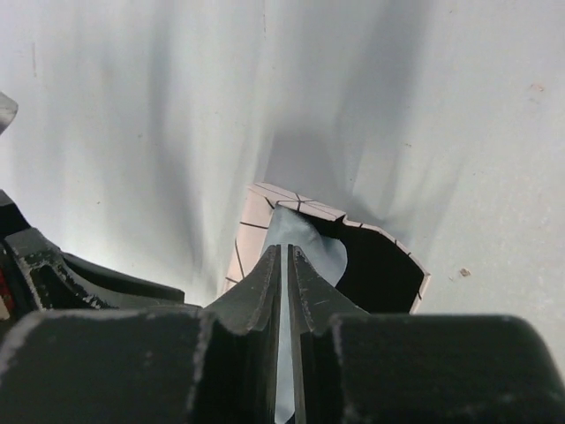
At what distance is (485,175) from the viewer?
155 mm

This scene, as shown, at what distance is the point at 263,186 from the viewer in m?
0.194

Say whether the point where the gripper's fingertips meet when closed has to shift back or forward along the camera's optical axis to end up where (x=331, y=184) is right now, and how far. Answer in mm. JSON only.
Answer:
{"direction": "forward", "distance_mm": 37}

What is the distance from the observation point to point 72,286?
131 mm

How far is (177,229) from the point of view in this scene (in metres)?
0.240

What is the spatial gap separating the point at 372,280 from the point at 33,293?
0.467ft

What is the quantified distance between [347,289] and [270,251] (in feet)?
0.202

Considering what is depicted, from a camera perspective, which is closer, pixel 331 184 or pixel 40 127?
pixel 331 184

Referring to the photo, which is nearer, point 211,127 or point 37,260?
point 37,260

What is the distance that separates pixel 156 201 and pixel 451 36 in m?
0.201

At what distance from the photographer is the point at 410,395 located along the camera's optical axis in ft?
0.097

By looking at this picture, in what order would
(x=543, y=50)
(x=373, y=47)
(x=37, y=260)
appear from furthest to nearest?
1. (x=373, y=47)
2. (x=543, y=50)
3. (x=37, y=260)

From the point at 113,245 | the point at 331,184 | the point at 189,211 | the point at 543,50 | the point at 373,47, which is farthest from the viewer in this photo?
the point at 113,245

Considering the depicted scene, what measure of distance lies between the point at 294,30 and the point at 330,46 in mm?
22

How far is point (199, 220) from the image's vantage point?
23.0 centimetres

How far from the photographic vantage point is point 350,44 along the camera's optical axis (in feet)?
0.555

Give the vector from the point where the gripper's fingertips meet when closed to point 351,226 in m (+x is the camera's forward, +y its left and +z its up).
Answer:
(0.025, -0.034, 0.011)

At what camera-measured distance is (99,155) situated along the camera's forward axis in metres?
0.258

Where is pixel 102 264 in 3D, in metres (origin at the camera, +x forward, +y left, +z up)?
(0.281, 0.151, -0.041)

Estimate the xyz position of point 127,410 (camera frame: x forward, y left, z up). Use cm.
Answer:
(2.9, 1.3, -1.7)

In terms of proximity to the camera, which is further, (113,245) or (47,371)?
(113,245)

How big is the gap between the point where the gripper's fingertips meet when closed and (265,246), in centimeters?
3.8

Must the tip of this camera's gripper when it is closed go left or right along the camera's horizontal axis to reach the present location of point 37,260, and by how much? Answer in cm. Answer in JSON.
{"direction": "left", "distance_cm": 8.5}

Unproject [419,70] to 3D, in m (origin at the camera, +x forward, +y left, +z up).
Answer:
(0.159, -0.062, 0.067)

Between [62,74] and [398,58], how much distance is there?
24.5cm

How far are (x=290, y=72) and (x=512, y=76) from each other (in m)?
0.103

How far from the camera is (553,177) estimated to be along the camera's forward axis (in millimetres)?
145
